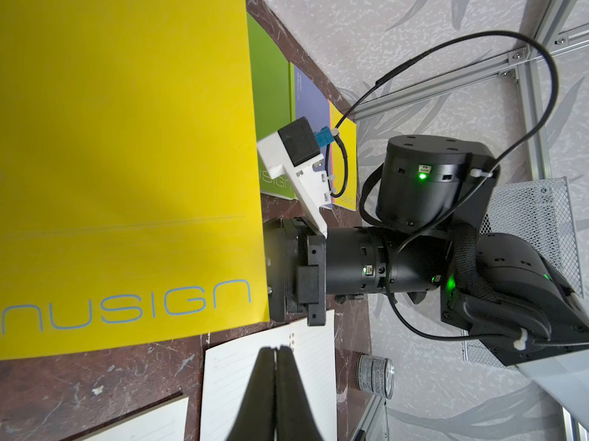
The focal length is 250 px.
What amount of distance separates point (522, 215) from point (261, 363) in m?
0.70

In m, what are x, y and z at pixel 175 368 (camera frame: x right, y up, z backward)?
(-0.101, -0.117, -0.202)

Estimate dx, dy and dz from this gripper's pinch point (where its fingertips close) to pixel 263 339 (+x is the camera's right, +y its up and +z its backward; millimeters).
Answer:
(-31, -85, -204)

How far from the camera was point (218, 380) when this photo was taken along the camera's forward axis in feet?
0.78

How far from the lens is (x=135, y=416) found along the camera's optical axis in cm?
17.1

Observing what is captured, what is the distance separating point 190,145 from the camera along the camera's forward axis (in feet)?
0.36

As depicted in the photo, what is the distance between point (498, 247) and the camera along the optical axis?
0.682ft

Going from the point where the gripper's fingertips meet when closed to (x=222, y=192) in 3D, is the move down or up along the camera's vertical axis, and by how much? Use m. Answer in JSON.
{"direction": "up", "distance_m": 0.062}

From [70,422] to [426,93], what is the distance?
0.85 m

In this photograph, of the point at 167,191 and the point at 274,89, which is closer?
the point at 167,191

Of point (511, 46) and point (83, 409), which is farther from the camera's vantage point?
point (511, 46)

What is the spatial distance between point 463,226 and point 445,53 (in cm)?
58.0

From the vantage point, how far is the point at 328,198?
223 millimetres

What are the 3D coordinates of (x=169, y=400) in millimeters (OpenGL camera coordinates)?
(-102, -137, -194)

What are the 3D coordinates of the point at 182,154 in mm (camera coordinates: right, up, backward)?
(-51, 28, -108)

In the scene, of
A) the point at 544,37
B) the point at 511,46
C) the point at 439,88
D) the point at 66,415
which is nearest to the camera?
the point at 66,415

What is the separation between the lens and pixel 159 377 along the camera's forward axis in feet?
0.62

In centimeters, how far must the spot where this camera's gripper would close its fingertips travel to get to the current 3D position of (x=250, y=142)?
9.0

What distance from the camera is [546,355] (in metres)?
0.19

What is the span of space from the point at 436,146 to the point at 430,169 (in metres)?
0.02

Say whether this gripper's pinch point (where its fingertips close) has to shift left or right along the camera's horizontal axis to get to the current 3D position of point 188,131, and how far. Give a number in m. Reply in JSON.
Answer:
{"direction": "left", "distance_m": 0.041}

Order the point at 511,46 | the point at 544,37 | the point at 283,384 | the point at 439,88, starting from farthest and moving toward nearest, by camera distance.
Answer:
the point at 439,88, the point at 511,46, the point at 544,37, the point at 283,384

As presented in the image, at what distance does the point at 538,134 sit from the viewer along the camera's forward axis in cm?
57.8

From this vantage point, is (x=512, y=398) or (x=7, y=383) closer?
(x=7, y=383)

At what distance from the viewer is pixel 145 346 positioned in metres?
0.18

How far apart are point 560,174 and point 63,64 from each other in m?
0.82

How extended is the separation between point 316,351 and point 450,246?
0.28 metres
